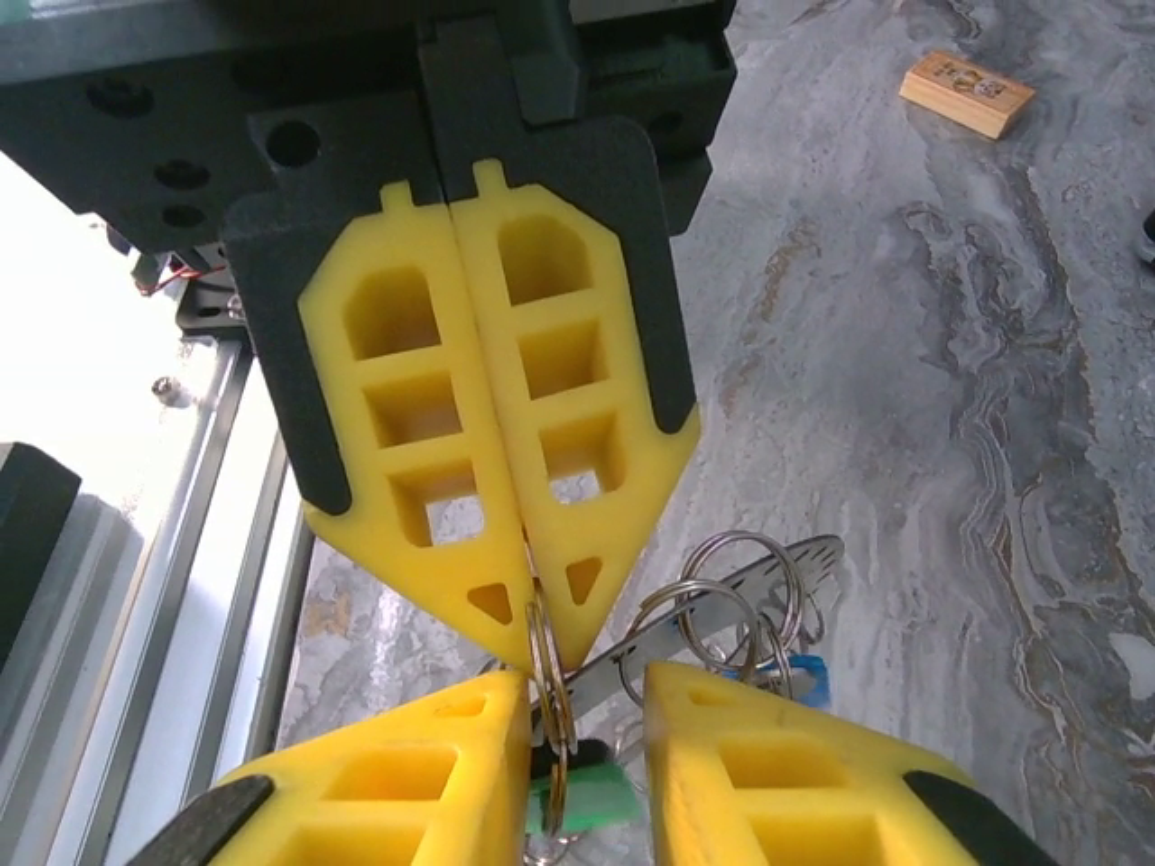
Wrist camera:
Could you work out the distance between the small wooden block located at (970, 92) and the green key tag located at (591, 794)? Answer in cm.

41.0 cm.

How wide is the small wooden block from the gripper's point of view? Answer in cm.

3.3 cm.

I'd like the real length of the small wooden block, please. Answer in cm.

6.2 cm.

